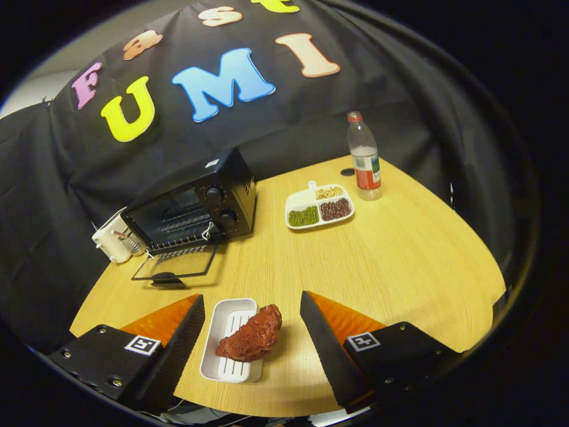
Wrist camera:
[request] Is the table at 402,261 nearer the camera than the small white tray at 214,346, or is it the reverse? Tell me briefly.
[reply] Going with the small white tray.
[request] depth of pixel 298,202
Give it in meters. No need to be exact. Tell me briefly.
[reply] Roughly 0.46 metres.
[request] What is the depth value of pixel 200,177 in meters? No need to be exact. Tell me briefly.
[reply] Roughly 0.33 metres.
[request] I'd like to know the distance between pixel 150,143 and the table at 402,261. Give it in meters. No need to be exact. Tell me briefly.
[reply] About 0.90 metres, straight-line.
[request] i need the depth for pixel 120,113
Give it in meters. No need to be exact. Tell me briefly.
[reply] The camera is 0.48 metres from pixel 120,113.
